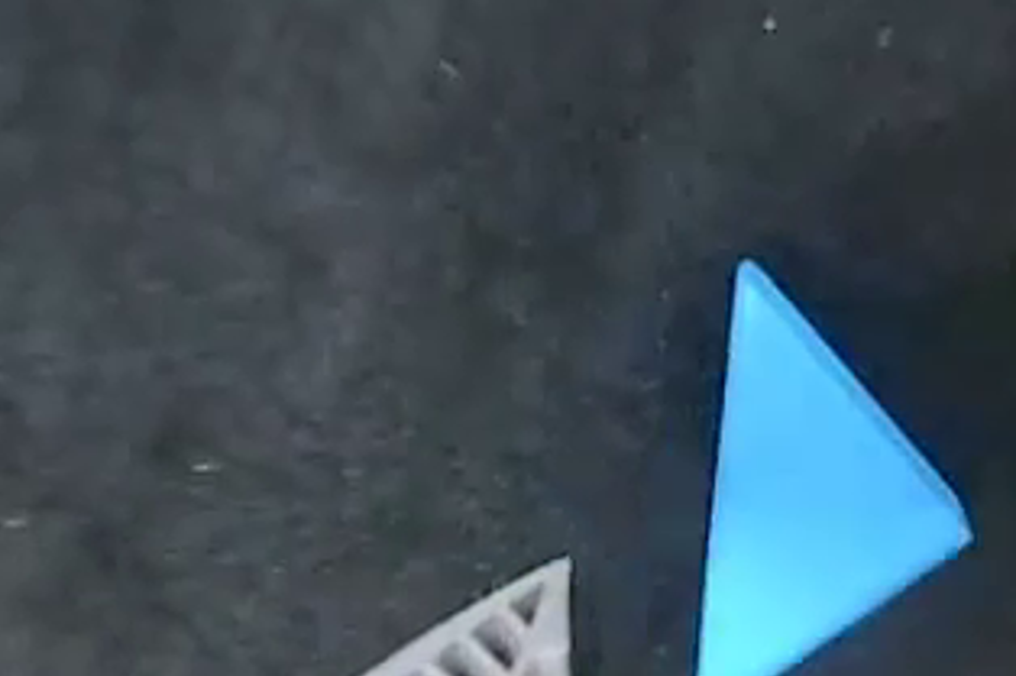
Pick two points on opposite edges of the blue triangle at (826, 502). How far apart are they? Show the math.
True size ≈ 2.4 cm
Edge pixels: (713, 491), (964, 516)
Size in the image = √((964 − 713)² + (516 − 491)²) = 252 px
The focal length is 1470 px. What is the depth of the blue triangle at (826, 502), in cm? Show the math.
Depth = focal length × true size ÷ size in the image = 1470 × 2.4 ÷ 252 = 14.0 cm
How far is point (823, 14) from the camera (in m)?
0.13
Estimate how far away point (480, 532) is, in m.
0.14
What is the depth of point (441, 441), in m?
0.14
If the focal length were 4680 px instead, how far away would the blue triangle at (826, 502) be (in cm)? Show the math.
Depth = focal length × true size ÷ size in the image = 4680 × 2.4 ÷ 252 = 44.6 cm
